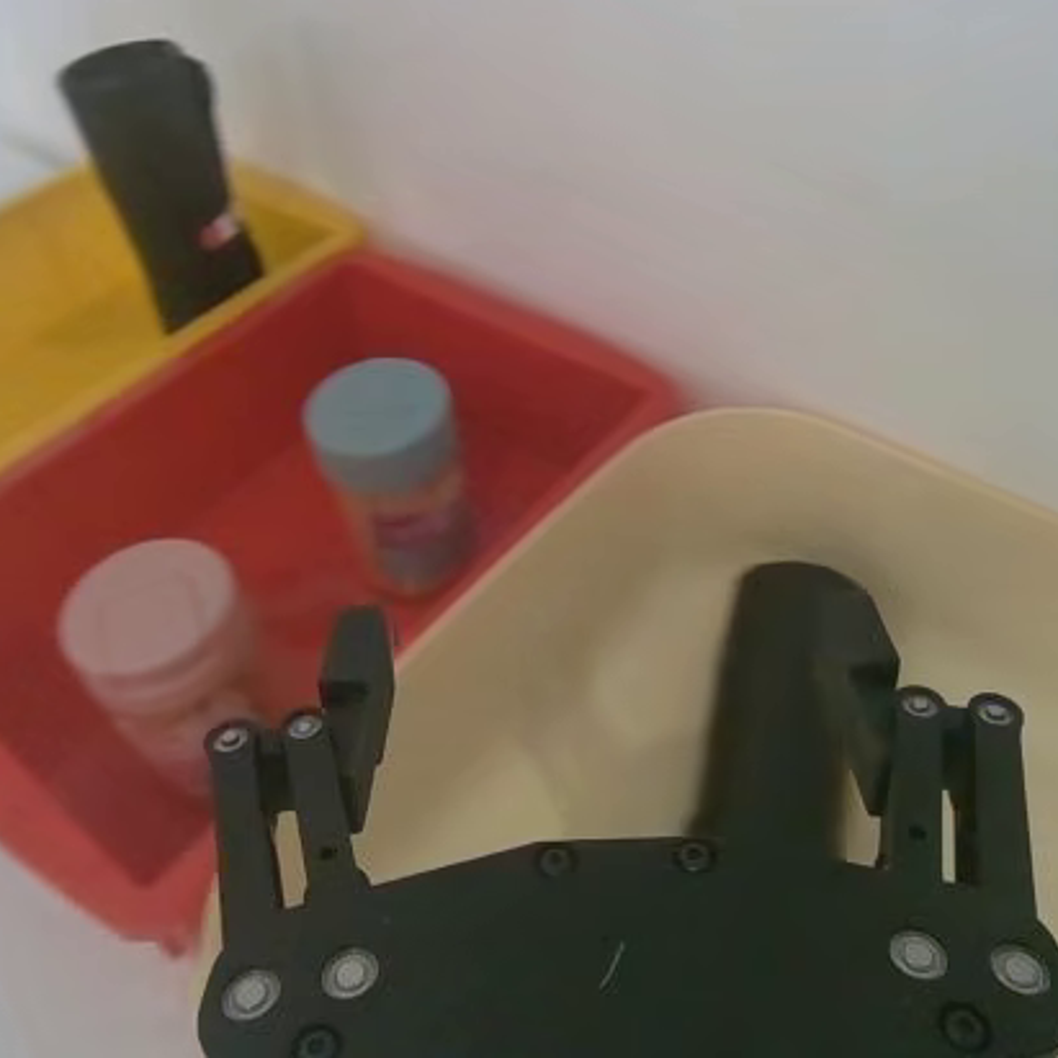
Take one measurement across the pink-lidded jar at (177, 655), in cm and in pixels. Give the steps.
Real size ≈ 4.9 cm
Edge pixels: (108, 712), (246, 600)
Size in the image = √((246 - 108)² + (712 - 600)²) = 178 px
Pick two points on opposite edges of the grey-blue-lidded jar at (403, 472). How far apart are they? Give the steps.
Real size ≈ 4.2 cm
Edge pixels: (340, 494), (457, 455)
Size in the image = √((457 - 340)² + (494 - 455)²) = 123 px
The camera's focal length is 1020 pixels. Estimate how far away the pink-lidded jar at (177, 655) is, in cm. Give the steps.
Distance from the camera = focal length · real size / size in the image = 1020 · 4.9 / 178 = 28.1 cm
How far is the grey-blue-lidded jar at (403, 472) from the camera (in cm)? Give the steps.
Distance from the camera = focal length · real size / size in the image = 1020 · 4.2 / 123 = 34.8 cm
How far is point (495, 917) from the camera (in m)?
0.109
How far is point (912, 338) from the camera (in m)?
0.323
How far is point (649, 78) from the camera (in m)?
0.332
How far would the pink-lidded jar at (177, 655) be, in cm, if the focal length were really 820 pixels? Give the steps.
Distance from the camera = focal length · real size / size in the image = 820 · 4.9 / 178 = 22.6 cm
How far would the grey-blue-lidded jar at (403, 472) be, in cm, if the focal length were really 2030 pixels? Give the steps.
Distance from the camera = focal length · real size / size in the image = 2030 · 4.2 / 123 = 69.3 cm
